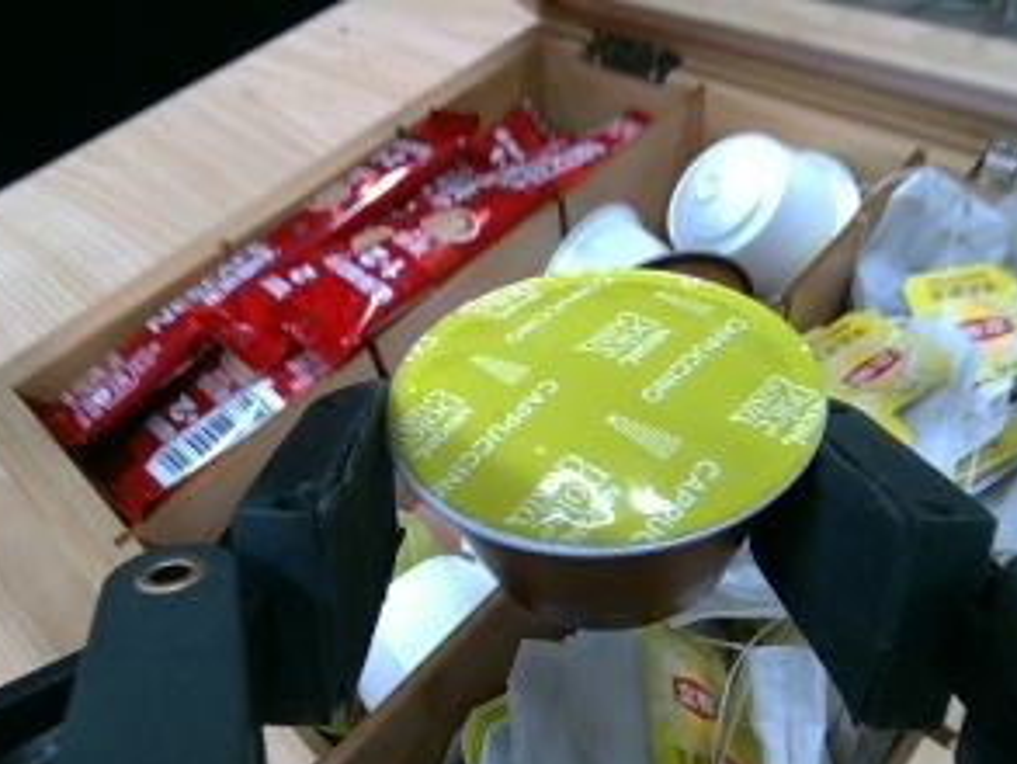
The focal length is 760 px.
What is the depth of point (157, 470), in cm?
16.6
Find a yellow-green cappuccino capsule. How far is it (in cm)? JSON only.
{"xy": [609, 418], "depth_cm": 7.7}
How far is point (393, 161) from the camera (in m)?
0.227
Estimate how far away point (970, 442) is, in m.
0.159
